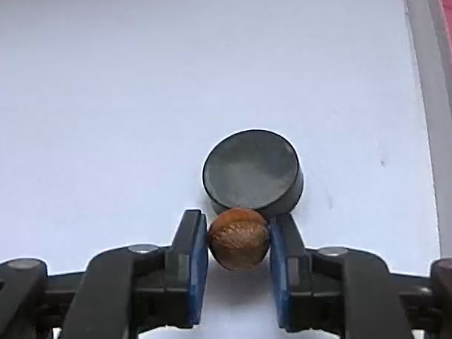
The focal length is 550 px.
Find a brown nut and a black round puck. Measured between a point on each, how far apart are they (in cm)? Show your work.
Brown nut: at (241, 230), depth ≈ 13.6 cm
Black round puck: at (252, 170), depth ≈ 17.2 cm
Offset across the image ≈ 1.1 cm
Depth offset = 17.2 - 13.6 = 3.6 cm
Total distance = √(offset across the image² + depth offset²) = √(1.1² + 3.6²) = 3.8 cm
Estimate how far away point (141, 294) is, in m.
0.09
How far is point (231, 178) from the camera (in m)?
0.17
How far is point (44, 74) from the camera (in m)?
0.25
